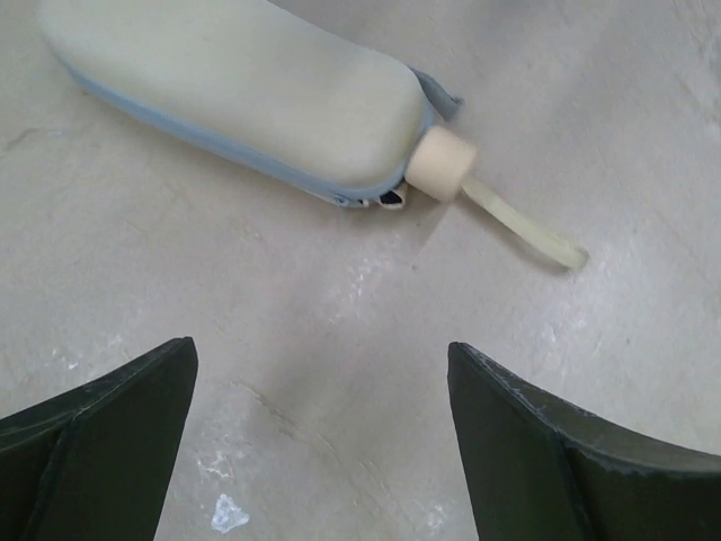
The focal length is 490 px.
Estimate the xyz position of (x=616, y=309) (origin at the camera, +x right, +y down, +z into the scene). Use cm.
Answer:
(12.8, 2.0, 24.7)

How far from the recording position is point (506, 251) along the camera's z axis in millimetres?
249

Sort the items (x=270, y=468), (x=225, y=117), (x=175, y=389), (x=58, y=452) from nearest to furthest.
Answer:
(x=58, y=452) < (x=175, y=389) < (x=225, y=117) < (x=270, y=468)

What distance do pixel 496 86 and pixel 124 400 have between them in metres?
0.240

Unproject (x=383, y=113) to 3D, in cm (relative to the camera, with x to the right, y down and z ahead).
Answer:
(0.9, -6.4, 19.7)

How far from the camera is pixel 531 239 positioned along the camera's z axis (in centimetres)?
25.0

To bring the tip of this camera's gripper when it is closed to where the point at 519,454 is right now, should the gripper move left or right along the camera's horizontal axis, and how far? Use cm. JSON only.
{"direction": "right", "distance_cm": 4.2}

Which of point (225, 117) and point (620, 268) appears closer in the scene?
point (225, 117)

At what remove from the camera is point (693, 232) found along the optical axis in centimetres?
25.5

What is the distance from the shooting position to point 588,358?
0.796 feet

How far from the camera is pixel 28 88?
25.3 cm

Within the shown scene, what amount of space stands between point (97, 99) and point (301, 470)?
0.219m

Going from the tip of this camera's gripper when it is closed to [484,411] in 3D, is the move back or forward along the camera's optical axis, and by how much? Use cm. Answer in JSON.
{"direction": "back", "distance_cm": 3.4}

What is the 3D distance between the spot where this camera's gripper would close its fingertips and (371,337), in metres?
0.094

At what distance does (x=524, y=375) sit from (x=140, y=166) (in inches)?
8.75

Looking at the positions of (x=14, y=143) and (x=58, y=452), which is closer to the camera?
(x=58, y=452)

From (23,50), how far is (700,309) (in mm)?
382

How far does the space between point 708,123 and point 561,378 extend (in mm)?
160

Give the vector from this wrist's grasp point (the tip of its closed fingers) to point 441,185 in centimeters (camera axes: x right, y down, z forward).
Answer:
(4.6, -6.0, 5.6)

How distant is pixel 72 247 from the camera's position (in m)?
0.241

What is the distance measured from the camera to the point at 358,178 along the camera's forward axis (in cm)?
19.9

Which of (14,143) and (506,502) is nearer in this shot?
(506,502)

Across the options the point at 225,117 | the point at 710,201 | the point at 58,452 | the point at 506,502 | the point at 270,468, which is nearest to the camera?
the point at 58,452

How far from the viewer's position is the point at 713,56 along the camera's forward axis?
0.270 m

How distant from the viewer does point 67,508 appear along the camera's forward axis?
0.258ft

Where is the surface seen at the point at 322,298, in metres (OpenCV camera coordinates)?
(-0.019, 0.014, 0.242)

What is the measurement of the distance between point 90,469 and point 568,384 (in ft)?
0.710
